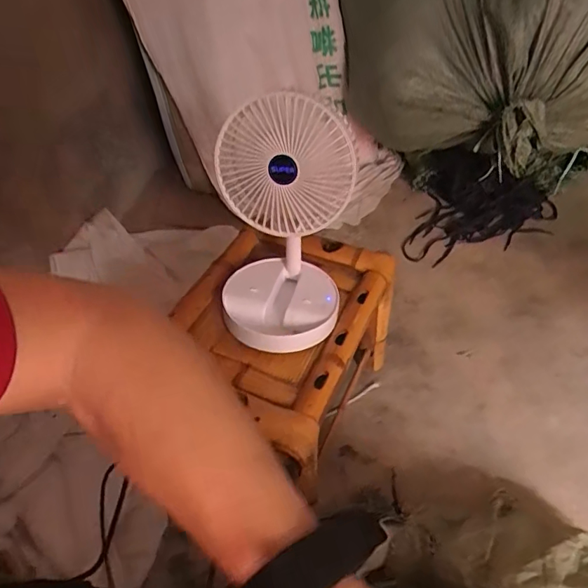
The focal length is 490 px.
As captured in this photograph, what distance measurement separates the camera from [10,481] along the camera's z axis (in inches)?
28.46

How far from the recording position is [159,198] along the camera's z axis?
1271 millimetres

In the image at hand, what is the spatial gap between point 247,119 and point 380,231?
2.372 ft

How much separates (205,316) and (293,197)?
0.23 meters

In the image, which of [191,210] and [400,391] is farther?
[191,210]

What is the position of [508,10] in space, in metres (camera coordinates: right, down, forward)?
(0.415, -0.550, 0.950)

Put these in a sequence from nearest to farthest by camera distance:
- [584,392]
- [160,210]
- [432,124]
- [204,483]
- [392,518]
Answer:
[204,483], [392,518], [584,392], [432,124], [160,210]

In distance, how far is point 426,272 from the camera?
1.13m

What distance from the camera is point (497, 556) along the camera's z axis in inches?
23.86

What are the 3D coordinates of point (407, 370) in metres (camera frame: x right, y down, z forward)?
(0.217, 0.146, 0.939)

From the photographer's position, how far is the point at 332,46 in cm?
115.6

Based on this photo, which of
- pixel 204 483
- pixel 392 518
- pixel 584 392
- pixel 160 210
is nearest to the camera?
pixel 204 483

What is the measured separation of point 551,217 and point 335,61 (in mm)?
670

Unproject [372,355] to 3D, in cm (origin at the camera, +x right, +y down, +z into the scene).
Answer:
(14.1, 11.1, 88.6)

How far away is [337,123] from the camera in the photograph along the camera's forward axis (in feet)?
1.66

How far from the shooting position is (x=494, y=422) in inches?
33.60

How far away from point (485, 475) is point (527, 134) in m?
0.66

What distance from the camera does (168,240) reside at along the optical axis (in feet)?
3.98

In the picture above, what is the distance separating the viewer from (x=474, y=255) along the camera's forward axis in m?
1.17

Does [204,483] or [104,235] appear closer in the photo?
[204,483]

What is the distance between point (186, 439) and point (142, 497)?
0.62 metres

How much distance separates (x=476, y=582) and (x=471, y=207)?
3.020 ft

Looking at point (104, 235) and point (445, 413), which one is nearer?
point (445, 413)
